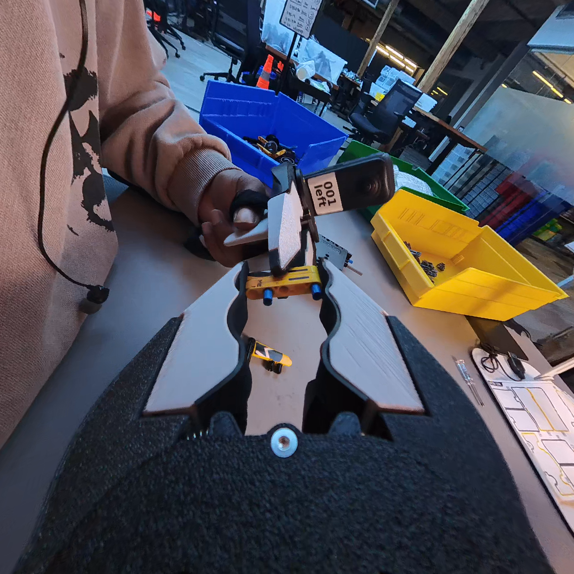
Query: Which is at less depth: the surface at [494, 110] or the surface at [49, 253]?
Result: surface at [49, 253]
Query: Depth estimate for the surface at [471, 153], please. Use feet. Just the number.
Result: 15.6
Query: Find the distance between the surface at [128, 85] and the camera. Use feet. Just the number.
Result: 0.9
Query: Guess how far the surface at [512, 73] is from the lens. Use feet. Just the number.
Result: 14.3
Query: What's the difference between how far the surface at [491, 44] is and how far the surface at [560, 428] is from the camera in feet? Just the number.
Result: 14.7
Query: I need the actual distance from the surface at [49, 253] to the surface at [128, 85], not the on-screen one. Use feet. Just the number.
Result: 0.8
